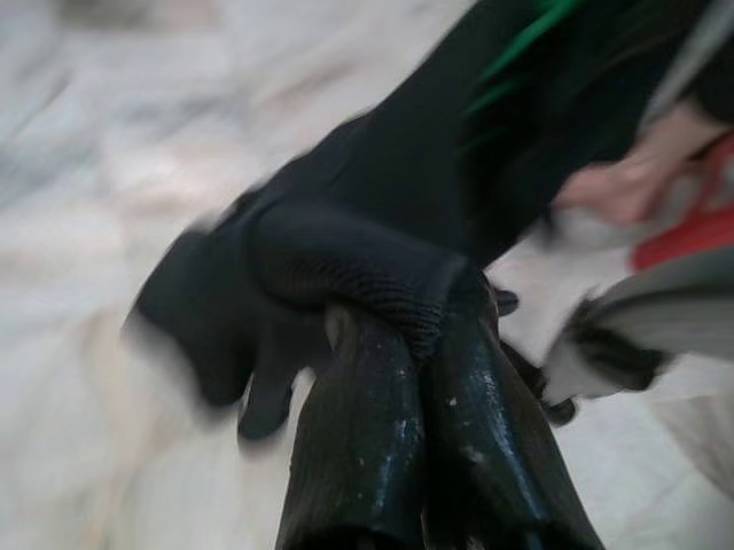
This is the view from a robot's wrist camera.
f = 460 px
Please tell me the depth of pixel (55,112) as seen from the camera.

834 millimeters

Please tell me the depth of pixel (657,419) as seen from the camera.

820 millimeters

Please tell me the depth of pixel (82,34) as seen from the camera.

885 millimeters

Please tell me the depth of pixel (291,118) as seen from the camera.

877 millimeters

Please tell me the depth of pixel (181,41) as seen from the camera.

902 millimeters

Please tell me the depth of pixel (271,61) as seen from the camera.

909 millimeters

